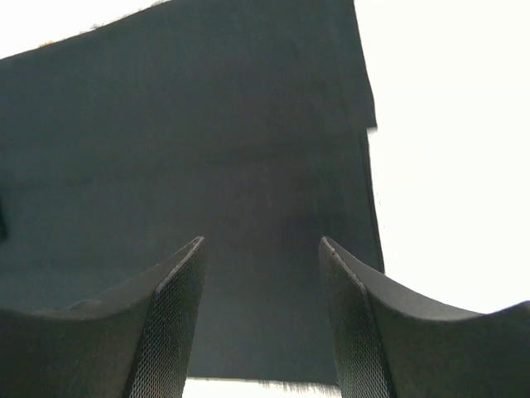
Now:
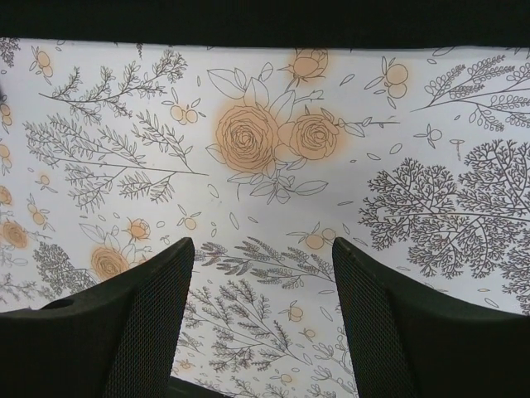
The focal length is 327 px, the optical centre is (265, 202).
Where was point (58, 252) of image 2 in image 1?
out of view
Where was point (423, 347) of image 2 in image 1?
on the gripper
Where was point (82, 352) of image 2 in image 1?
on the gripper
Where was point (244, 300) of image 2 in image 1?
out of view
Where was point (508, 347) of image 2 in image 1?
on the gripper
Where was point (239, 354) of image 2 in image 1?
out of view
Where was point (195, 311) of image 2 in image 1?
out of view
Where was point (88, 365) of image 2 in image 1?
on the gripper
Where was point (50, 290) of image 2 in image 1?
out of view
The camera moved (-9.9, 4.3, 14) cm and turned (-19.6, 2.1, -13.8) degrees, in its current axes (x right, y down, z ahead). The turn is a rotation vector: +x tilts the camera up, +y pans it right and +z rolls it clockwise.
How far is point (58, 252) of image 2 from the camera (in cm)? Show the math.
Same point in image 1: out of view, so can't triangulate
Depth by eye ≈ 28.9 cm
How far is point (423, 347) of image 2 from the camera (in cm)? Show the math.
Same point in image 1: it moves with the camera, so can't triangulate
Depth by eye ≈ 6.4 cm
